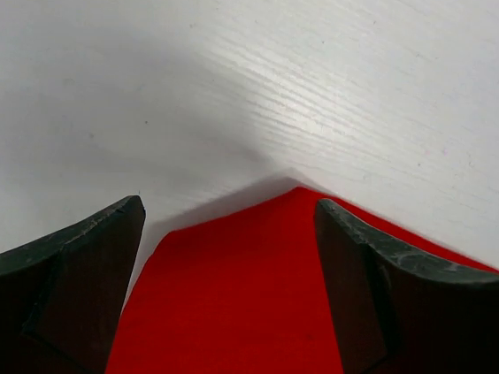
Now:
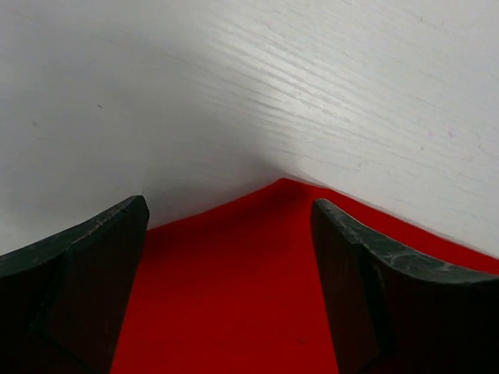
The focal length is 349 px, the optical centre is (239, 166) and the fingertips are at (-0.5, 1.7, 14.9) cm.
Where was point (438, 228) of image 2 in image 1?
[435, 236]
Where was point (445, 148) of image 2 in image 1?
[439, 164]
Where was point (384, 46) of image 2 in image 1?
[387, 77]
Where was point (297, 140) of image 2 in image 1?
[310, 154]
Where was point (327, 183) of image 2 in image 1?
[337, 192]
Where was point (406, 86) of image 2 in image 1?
[405, 110]
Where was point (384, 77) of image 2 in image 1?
[386, 102]
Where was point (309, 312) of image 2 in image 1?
[316, 309]
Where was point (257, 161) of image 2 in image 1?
[273, 171]
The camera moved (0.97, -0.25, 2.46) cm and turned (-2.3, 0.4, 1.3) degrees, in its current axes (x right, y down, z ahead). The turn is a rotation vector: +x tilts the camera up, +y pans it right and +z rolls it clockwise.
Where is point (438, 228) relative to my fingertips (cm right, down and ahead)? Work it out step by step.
In image 1: (435, 236)
Lens distortion: small
With the camera's turn undone = (435, 236) rotated by (2.3, -0.4, -1.3) degrees = (432, 217)
Shift in y = 217 - 228 = -11 px
Pixels from centre = 217 - 166 = 51 px
Depth = (focal length · move down - pixels from centre · move ahead) / shift = (349 · (-0.25) - 51 · 2.46) / (-11) = (-87.25 - 125.46) / (-11) = -212.71 / (-11) = 19.3 cm
Right of the camera ≈ 11.2 cm
Down from the camera ≈ 3.5 cm
From the fingertips = (right, down, depth) - fingertips = (11.2, 3.5, 19.3) - (-0.5, 1.7, 14.9) = (11.7, 1.8, 4.4) cm
Between the fingers? no
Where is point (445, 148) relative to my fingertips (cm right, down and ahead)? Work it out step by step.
In image 1: (439, 164)
Lens distortion: small
With the camera's turn undone = (439, 164) rotated by (2.3, -0.4, -1.3) degrees = (436, 146)
Shift in x = 436 - 445 = -9 px, too small to triangulate
Depth by eye ≈ 17.1 cm
Right of the camera = (x - centre x) · depth / focal length = (445 - 239) · 17.1 / 349 = 10.1 cm
Down from the camera = (y - centre y) · depth / focal length = (148 - 166) · 17.1 / 349 = -0.9 cm
From the fingertips = (right, down, depth) - fingertips = (10.1, -0.9, 17.1) - (-0.5, 1.7, 14.9) = (10.6, -2.6, 2.2) cm
Between the fingers? no
